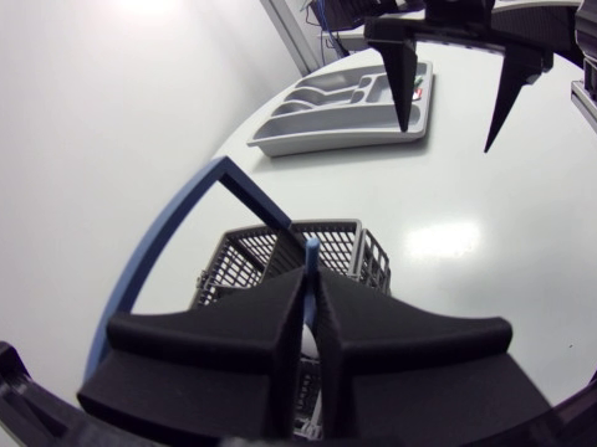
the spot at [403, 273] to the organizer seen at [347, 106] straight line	13.3 in
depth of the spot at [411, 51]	7.2 in
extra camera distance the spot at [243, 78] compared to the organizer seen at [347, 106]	17.0 in
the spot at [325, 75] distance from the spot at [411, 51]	20.5 in
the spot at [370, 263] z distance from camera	8.3 in
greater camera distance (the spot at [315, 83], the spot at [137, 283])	the spot at [315, 83]
